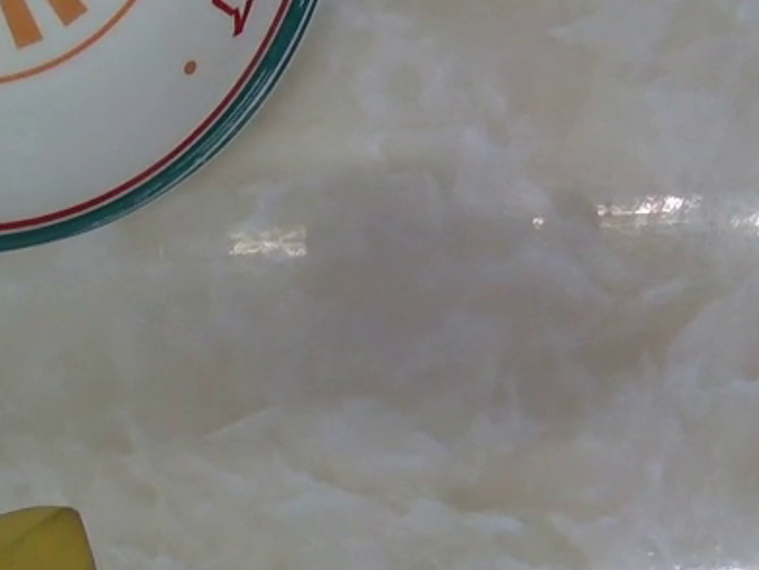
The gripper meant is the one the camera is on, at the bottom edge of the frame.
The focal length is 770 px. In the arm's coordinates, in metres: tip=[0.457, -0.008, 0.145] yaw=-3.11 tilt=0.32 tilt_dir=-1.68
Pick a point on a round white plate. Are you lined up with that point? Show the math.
Round white plate: pixel (31, 37)
Going straight down, the gripper lands at: (449, 330)
Offset right in the picture ≈ -0.109 m
Offset up in the picture ≈ 0.079 m
Picture right, in the arm's axes = (cos(yaw), sin(yaw)) = (cos(-3.11), sin(-3.11)) = (-1.000, -0.032)
Picture up, in the arm's axes = (-sin(yaw), cos(yaw)) = (0.032, -1.000)
Move = offset right × picture right + offset up × picture up = -0.109 × (-1.000, -0.032) + 0.079 × (0.032, -1.000) = (0.112, -0.076) m
Target = tip + move = (0.457, -0.008) + (0.112, -0.076) = (0.569, -0.084) m
Distance to move = √(0.112² + (-0.076)²) = 0.135 m
Lined up (within 0.02 m)? 0.135 ≥ 0.02, so no
